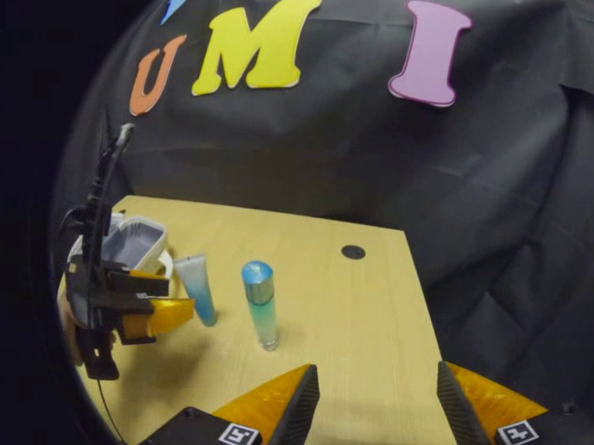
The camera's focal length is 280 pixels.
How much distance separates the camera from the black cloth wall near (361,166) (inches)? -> About 28.0 inches
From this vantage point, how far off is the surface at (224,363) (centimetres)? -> About 36.1 centimetres
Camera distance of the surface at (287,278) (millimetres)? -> About 558 millimetres
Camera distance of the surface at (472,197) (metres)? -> About 0.679 metres
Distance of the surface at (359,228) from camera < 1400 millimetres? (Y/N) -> Y
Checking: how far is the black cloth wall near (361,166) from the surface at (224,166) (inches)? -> About 15.0 inches
